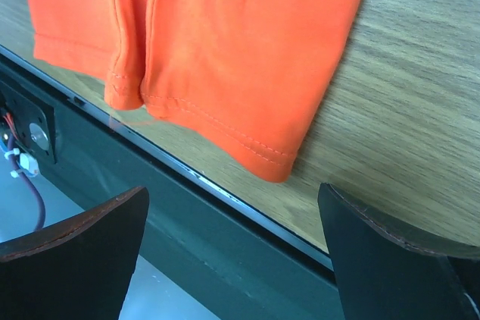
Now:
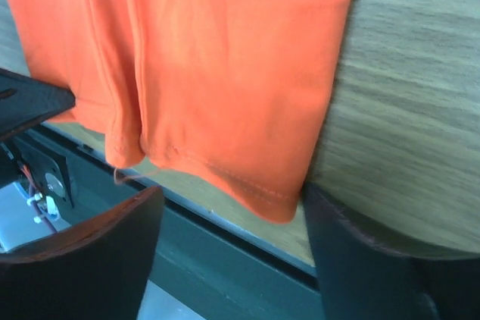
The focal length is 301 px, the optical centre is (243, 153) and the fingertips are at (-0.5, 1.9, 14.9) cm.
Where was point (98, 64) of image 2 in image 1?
out of view
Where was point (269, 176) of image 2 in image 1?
[269, 132]
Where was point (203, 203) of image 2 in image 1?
[194, 163]
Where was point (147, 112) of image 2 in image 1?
[152, 56]
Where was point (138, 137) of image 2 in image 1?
[139, 82]
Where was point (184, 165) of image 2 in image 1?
[182, 118]
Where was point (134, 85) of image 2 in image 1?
[143, 25]
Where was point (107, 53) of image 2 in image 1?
out of view
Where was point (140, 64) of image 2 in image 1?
[152, 3]
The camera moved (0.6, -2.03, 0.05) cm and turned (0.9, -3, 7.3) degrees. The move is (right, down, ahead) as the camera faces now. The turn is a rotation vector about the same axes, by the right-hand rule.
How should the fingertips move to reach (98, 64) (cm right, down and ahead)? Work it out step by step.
In image 1: out of view, so can't triangulate
Depth by eye ≈ 16.7 cm
Right of the camera ≈ -8.2 cm
Down from the camera ≈ -5.0 cm
From the fingertips = (right, down, depth) - fingertips = (-8.2, -5.0, 16.7) - (-0.5, 1.9, 14.9) = (-7.7, -6.9, 1.8) cm
Is that point where the fingertips would close? no
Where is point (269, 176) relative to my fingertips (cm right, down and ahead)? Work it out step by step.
In image 1: (269, 132)
Lens distortion: small
Without the rotation = (269, 132) rotated by (-0.9, 3, -7.3) degrees = (282, 132)
Shift in y = 132 - 176 = -44 px
Pixels from centre = 132 - 153 = -21 px
Depth = (focal length × move down - pixels from centre × move ahead) / shift = (301 × (-2.03) - (-21) × 0.05) / (-44) = (-611.03 - (-1.05)) / (-44) = -609.98 / (-44) = 13.9 cm
Right of the camera = (x - centre x) × depth / focal length = (269 - 243) × 13.9 / 301 = 1.2 cm
Down from the camera = (y - centre y) × depth / focal length = (176 - 153) × 13.9 / 301 = 1.1 cm
From the fingertips = (right, down, depth) - fingertips = (1.2, 1.1, 13.9) - (-0.5, 1.9, 14.9) = (1.7, -0.8, -1.0) cm
Is that point where the fingertips would close? maybe
